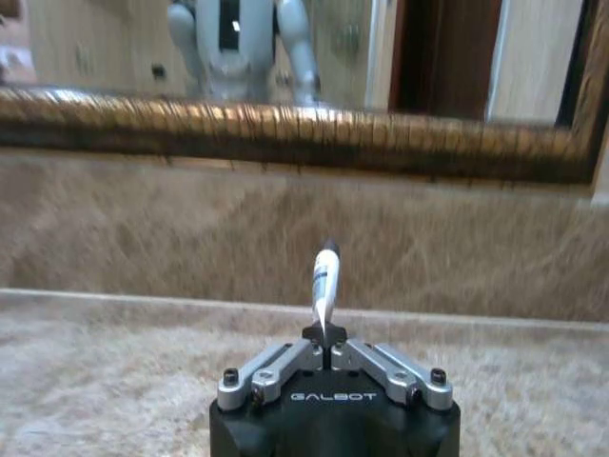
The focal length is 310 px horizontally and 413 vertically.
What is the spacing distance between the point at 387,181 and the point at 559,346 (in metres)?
0.239

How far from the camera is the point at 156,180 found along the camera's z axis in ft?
1.148

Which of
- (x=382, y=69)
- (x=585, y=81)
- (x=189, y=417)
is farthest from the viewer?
(x=382, y=69)

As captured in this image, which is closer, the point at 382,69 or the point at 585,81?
the point at 585,81

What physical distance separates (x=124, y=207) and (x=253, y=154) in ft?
0.515

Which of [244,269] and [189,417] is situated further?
[244,269]

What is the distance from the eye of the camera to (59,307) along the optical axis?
351 millimetres

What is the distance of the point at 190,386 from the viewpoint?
272 millimetres

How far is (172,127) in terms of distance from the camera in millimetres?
329

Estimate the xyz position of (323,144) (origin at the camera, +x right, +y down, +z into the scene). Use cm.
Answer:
(1.7, -7.3, 33.7)

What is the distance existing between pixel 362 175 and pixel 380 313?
0.129m

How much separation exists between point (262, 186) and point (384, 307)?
0.185 m

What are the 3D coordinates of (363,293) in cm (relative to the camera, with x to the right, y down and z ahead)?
(6.8, 5.4, 38.0)

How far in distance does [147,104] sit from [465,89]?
99.0cm

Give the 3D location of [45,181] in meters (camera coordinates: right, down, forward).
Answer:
(-0.295, -0.044, 0.350)

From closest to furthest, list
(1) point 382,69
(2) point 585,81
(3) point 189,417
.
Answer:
(3) point 189,417, (2) point 585,81, (1) point 382,69

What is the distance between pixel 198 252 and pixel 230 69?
34.03 inches

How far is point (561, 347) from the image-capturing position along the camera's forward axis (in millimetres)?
350

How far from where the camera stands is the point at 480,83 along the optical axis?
84.5cm

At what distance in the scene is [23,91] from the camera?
32.2 cm

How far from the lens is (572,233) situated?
0.367 meters

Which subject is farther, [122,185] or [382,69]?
[382,69]

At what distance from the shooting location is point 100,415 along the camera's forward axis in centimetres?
24.0
